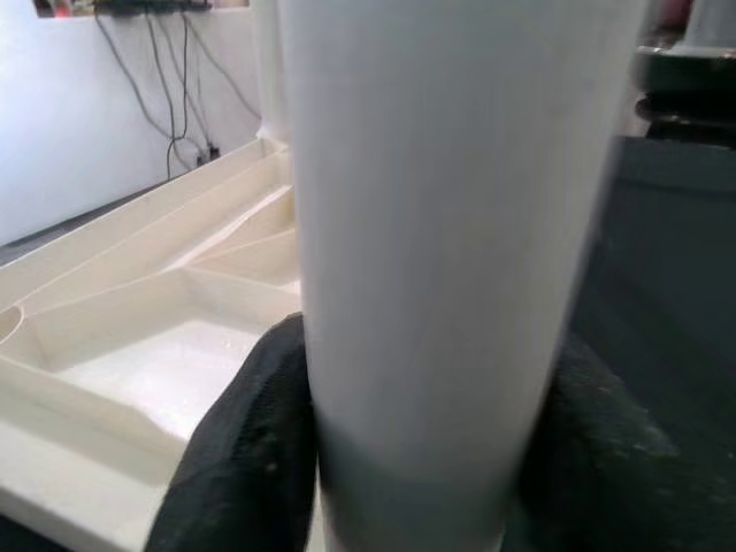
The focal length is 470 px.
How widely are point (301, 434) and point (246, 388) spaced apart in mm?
10

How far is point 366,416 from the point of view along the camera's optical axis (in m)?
0.059

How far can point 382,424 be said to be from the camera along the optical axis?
59mm

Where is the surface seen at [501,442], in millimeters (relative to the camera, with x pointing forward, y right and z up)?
(61, 18, -23)

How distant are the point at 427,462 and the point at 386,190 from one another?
0.118 feet

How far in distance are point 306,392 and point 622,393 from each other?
0.144 feet

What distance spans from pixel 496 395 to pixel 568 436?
0.044 feet

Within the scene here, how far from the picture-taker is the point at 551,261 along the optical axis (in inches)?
2.06

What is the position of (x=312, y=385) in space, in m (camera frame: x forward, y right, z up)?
(0.066, -0.007, -0.016)

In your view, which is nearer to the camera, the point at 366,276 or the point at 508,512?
the point at 366,276

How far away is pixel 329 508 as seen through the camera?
0.077 meters

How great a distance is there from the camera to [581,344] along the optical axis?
72 mm

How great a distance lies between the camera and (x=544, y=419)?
0.064 metres

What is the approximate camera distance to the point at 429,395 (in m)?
0.056

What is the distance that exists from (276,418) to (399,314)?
0.075 ft

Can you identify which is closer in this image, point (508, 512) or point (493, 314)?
point (493, 314)

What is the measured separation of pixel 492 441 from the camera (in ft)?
0.198

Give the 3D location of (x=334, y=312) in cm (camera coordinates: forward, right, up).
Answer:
(5.7, -0.4, -0.5)

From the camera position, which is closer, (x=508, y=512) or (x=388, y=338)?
(x=388, y=338)

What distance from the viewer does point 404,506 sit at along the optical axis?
0.215ft
